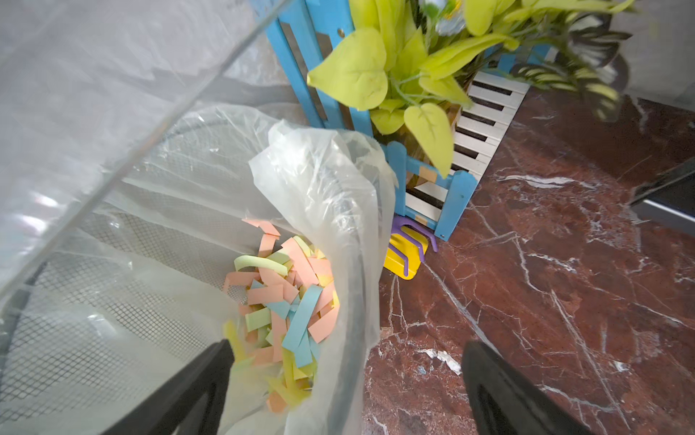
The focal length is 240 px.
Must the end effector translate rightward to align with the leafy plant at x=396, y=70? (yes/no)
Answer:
yes
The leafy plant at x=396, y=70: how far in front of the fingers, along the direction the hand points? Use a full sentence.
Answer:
The forward offset of the leafy plant at x=396, y=70 from the gripper's fingertips along the gripper's axis is 15.6 centimeters.
